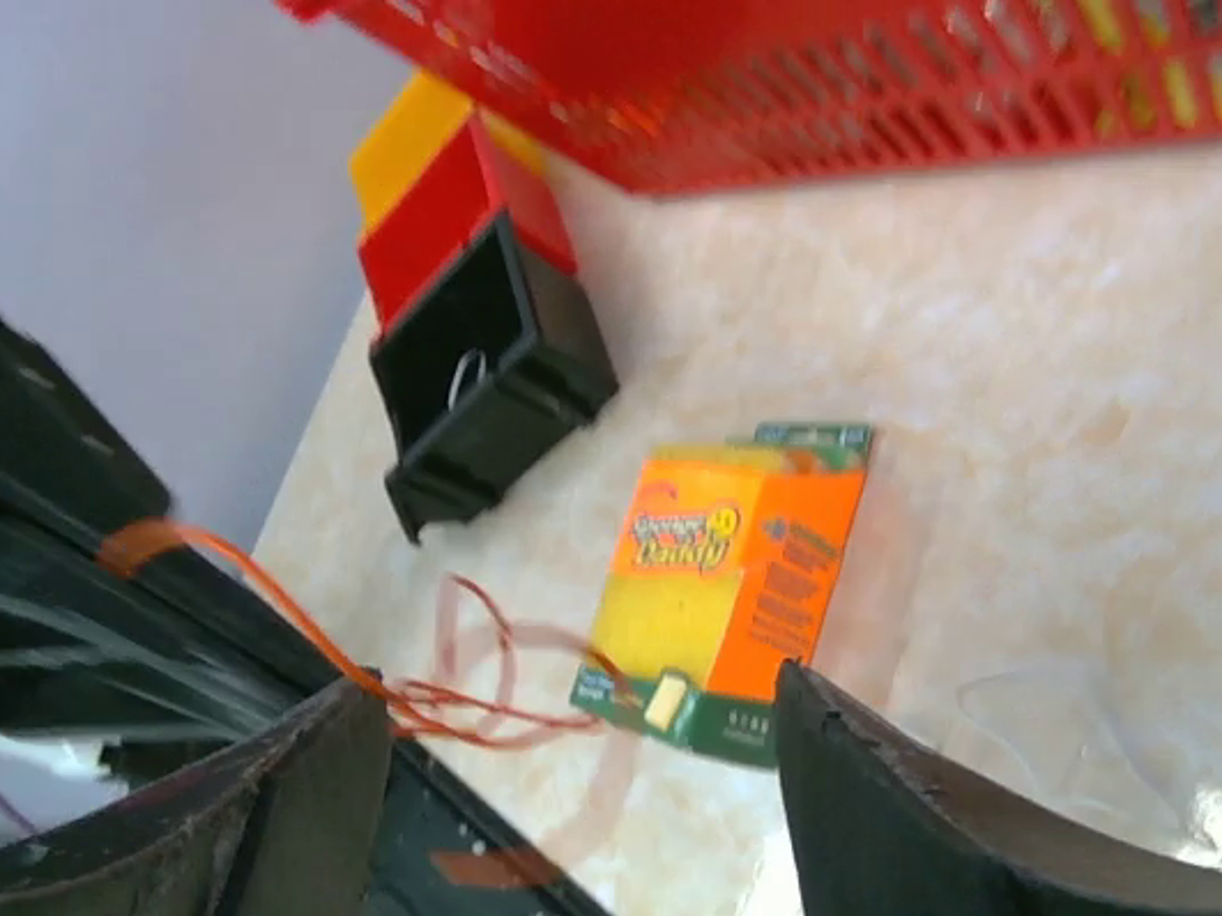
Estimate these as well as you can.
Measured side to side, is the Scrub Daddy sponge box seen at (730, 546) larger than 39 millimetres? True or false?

true

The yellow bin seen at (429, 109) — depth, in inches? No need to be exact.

Its depth is about 28 inches.

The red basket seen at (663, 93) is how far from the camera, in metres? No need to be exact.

Maybe 0.42 metres.

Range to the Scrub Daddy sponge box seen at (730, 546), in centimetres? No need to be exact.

It's 36 centimetres away.

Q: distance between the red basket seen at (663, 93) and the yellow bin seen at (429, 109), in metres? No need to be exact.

Approximately 0.36 metres.

